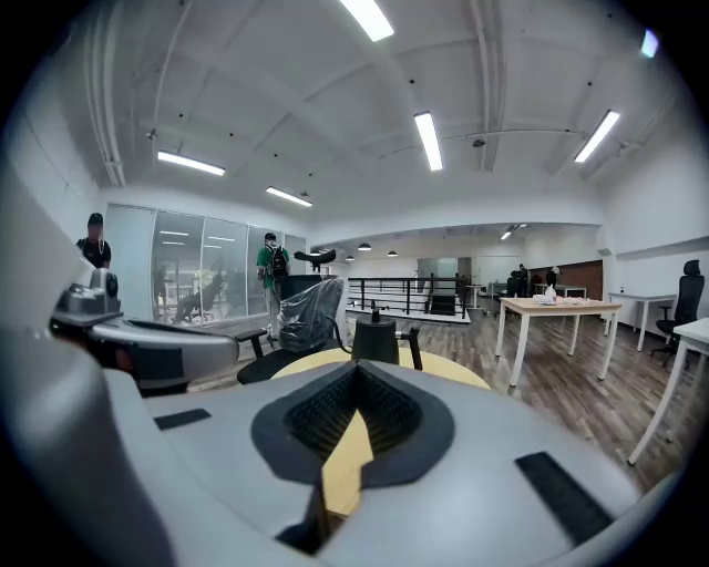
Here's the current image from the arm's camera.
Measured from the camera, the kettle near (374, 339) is 1.3 ft away.
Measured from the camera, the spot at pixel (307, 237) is 18.7 ft away.
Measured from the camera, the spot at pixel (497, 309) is 12.6 ft away.
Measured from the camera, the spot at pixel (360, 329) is 1.4 ft away.
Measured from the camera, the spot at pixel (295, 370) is 1.4 ft away.
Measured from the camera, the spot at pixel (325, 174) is 12.7 ft away.
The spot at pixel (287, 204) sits 16.0 ft from the camera.
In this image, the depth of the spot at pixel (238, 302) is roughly 12.2 ft.
